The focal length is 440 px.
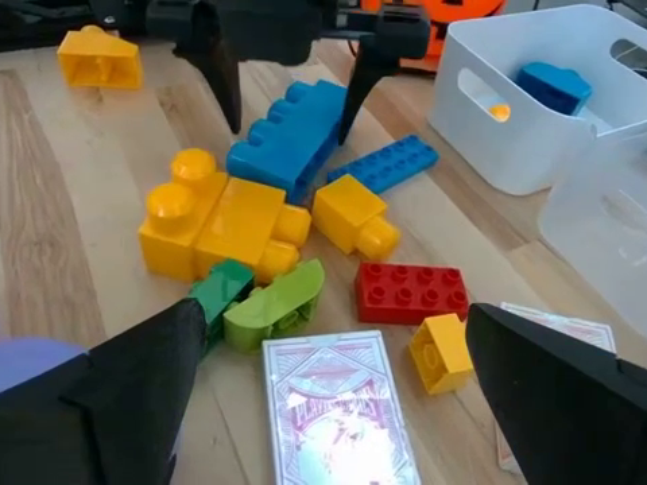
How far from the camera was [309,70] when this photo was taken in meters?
0.444

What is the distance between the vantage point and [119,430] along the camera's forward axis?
0.065 m

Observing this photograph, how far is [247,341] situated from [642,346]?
0.250 m

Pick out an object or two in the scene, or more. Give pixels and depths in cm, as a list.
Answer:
- chunky blue plastic block (293, 134): 32.3 cm

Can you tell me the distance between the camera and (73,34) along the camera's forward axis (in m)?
0.366

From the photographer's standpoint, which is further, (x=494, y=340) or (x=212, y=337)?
(x=212, y=337)

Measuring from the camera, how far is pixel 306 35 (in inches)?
8.87

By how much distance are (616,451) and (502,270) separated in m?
0.261

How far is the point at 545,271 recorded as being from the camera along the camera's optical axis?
0.319 meters

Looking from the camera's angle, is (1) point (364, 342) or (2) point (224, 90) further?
(2) point (224, 90)

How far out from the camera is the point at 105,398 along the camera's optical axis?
0.061 m

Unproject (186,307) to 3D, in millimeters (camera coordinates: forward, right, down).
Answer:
(98, -31, 15)

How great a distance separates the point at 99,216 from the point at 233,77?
14.1cm

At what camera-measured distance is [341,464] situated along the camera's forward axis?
0.655 feet

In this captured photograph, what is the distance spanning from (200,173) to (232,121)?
0.097 meters

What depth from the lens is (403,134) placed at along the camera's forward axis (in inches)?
15.72

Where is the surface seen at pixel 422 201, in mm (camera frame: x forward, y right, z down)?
(346, 76, -32)

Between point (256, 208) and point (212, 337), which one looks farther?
point (256, 208)
